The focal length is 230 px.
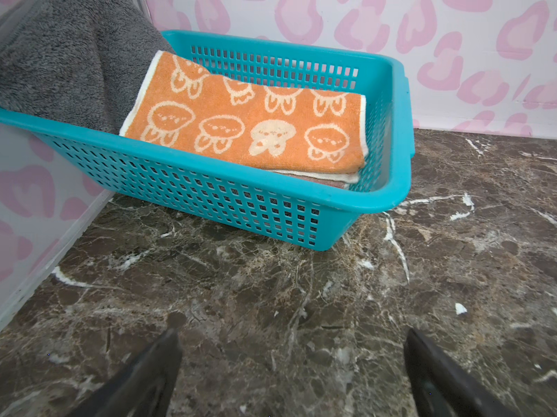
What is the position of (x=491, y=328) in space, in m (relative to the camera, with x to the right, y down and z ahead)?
(0.175, 0.092, 0.183)

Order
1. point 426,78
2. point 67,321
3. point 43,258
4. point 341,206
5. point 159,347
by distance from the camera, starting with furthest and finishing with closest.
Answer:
point 426,78 → point 43,258 → point 67,321 → point 341,206 → point 159,347

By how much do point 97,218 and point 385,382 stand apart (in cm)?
31.0

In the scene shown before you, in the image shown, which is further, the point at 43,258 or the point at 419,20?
the point at 419,20

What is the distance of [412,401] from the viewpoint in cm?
15.6

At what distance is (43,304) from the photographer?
207 millimetres

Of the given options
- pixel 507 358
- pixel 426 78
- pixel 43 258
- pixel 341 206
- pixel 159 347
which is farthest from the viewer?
pixel 426 78

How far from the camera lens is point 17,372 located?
17.6 centimetres

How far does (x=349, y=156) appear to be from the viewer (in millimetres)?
217

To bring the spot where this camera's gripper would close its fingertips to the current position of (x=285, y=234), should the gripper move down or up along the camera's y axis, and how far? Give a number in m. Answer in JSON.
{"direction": "up", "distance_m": 0.029}

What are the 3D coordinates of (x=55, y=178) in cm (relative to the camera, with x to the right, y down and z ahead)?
(-26.3, -3.3, 29.0)

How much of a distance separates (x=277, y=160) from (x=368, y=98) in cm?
17.4

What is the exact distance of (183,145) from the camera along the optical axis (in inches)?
9.87

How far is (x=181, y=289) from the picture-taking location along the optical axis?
0.695 feet

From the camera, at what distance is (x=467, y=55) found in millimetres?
335

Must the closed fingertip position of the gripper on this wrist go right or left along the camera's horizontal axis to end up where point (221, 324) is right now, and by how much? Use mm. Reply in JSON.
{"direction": "left", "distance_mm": 49}

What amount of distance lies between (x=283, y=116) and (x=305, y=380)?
24.5cm

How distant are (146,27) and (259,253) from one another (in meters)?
0.300

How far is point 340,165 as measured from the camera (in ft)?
0.715

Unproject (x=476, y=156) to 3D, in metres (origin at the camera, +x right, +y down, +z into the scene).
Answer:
(0.292, -0.072, 0.330)

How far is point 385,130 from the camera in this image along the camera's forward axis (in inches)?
7.84

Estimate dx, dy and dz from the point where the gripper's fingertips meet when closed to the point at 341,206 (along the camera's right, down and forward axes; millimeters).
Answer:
(32, -52, 37)

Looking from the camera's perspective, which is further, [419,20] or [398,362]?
[419,20]

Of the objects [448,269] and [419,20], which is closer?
[448,269]

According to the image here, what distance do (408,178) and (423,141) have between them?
0.272 m

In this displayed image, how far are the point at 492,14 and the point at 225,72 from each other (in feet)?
1.239

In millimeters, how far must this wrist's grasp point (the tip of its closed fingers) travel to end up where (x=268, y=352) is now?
99
